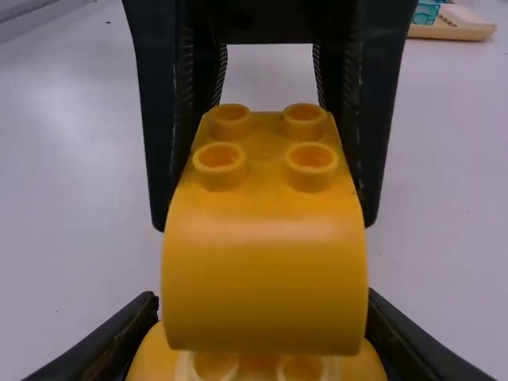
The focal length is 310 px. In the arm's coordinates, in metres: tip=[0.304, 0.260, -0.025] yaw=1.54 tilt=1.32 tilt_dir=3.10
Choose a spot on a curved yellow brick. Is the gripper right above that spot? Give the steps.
Curved yellow brick: pixel (262, 271)
Where the gripper would land: (257, 308)
Offset right in the image ≈ -0.001 m
Offset up in the image ≈ -0.020 m, after correcting for the viewing angle (in raw pixels, the point is above the landing spot)
Image right, in the arm's axes = (cos(yaw), sin(yaw)) = (cos(1.54), sin(1.54)) = (0.031, 1.000)
Image up, in the arm's axes = (-sin(yaw), cos(yaw)) = (-1.000, 0.031)
Move = offset right × image right + offset up × image up = -0.001 × (0.031, 1.000) + (-0.020) × (-1.000, 0.031) = (0.020, -0.002) m
New position = tip + move = (0.304, 0.260) + (0.020, -0.002) = (0.324, 0.258) m
Length of the move = √(0.020² + (-0.002)²) = 0.02010 m
Lined up (within 0.02 m)? 0.02010 ≥ 0.02, so no
